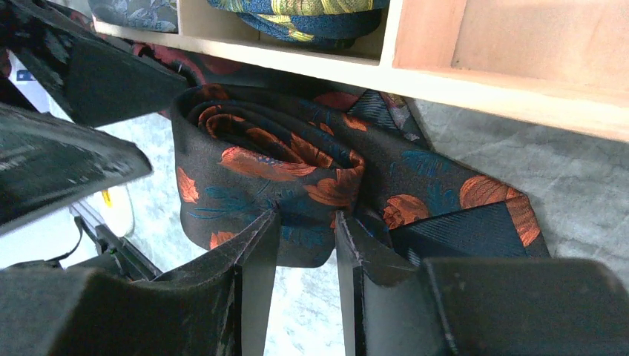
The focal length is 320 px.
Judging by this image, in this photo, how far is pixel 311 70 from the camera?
0.10m

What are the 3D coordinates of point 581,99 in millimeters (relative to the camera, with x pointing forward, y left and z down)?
(65, -53, -16)

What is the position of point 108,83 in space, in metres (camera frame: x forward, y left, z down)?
(0.174, 0.116, -0.051)

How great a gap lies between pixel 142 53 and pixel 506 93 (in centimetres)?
27.4

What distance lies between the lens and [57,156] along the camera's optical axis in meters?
0.12

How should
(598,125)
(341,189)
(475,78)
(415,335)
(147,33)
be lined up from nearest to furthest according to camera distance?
(415,335) < (598,125) < (475,78) < (341,189) < (147,33)

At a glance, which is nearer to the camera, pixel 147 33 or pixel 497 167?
pixel 497 167

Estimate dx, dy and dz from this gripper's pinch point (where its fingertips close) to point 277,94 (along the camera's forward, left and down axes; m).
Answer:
(0.017, 0.016, -0.061)

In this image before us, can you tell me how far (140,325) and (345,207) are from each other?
0.10m

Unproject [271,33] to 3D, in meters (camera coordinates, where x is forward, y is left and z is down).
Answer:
(0.116, 0.018, -0.052)

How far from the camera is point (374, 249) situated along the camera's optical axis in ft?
0.31

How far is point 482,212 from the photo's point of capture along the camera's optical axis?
0.12m

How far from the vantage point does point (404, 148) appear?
133 mm

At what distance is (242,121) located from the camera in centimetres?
15.0

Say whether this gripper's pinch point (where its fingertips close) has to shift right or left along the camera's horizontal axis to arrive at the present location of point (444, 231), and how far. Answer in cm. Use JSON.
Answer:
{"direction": "right", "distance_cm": 5.5}

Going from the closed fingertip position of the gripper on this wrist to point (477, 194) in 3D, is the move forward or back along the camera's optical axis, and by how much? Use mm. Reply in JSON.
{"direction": "back", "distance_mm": 31}

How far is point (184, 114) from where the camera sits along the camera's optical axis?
14.6 cm

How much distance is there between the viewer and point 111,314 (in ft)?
0.12

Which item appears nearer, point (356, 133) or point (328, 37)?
point (328, 37)

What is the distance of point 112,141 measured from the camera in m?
0.12

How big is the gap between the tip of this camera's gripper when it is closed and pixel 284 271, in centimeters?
9.4

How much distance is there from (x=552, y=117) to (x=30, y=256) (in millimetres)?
836

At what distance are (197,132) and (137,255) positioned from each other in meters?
0.38

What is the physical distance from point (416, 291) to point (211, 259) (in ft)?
0.21

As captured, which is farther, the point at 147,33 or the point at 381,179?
the point at 147,33

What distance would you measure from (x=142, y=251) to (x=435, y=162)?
1.389 feet

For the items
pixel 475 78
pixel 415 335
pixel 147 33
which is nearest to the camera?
pixel 415 335
